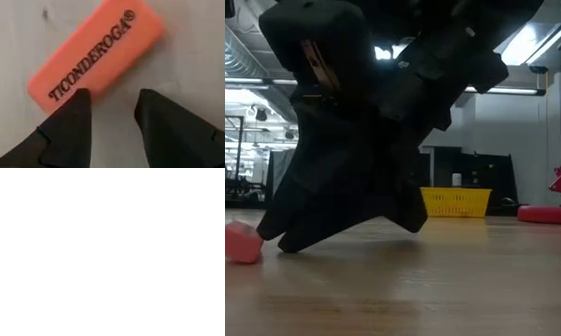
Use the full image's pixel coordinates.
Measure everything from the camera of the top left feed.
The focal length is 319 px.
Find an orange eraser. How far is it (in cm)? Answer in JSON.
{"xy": [95, 49], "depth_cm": 9.4}
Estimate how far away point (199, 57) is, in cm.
8.5
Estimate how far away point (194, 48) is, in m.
0.09
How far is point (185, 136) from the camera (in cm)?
7.3
